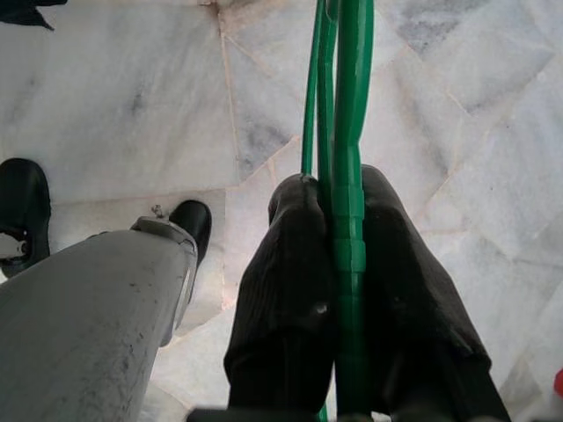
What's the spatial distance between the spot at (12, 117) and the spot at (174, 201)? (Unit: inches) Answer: roughly 11.0in
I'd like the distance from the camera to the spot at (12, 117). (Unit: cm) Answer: roughly 55.8cm
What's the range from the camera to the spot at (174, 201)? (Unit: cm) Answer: roughly 61.2cm
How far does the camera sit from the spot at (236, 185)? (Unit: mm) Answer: roughly 628mm
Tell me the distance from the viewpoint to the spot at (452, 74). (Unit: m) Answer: roughly 0.704m
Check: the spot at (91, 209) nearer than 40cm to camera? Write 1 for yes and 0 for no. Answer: 0
